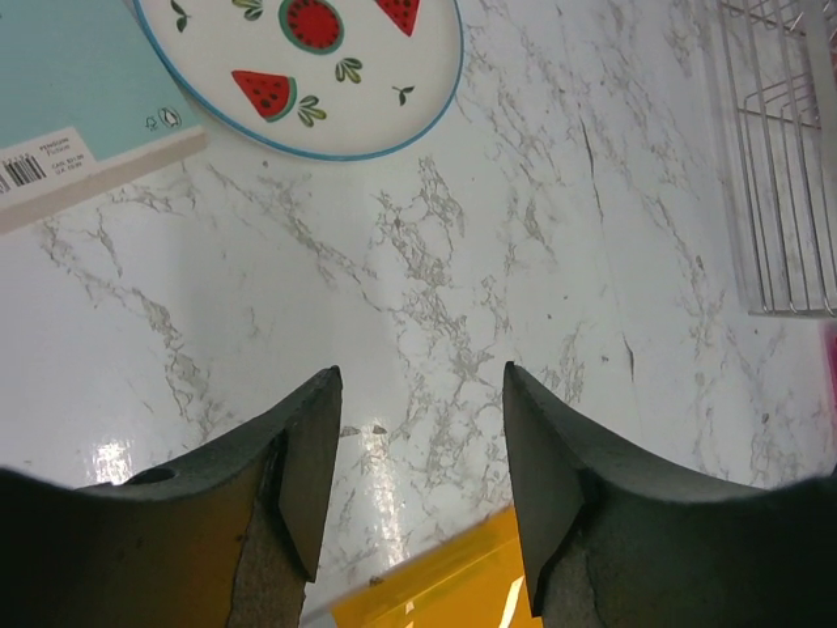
Input: How far laterally do the gripper fingers have to travel to be aligned with the teal book?
Output: Left 163 millimeters.
Input: Is the gripper to the left of the plate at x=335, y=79 in the image? (Y/N)
Output: N.
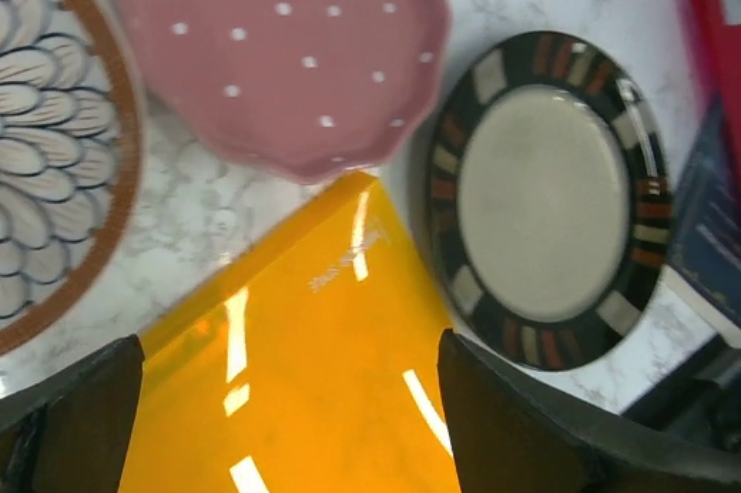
Input: How far laterally do the gripper fingers have to travel to be aligned with the pink dotted plate at x=292, y=46?
Output: Right 2 millimeters.
Input: Is the gripper to the left of the patterned plate at x=549, y=197 in the image? (Y/N)
Output: Y.
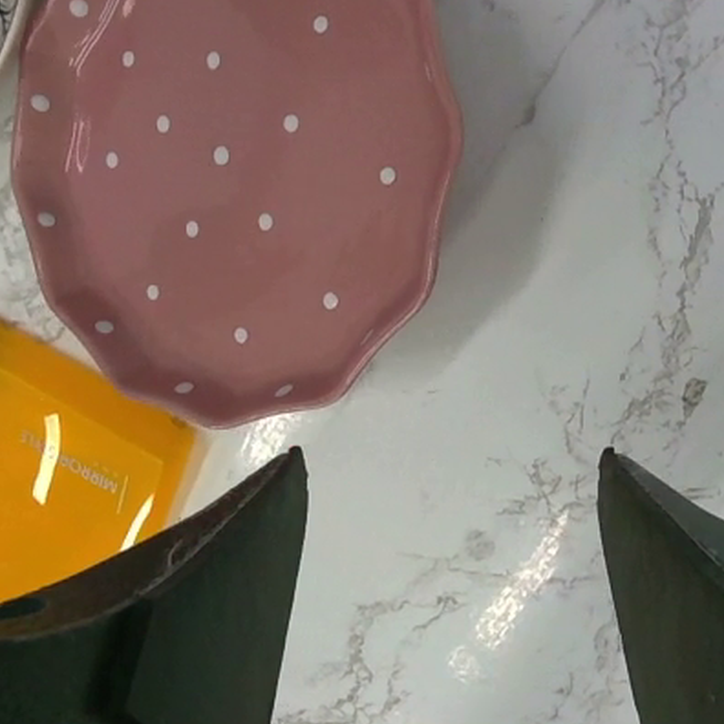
Input: How far laterally do the gripper fingers have to travel to be aligned with the pink plate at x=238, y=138?
Output: Left 81 millimeters.
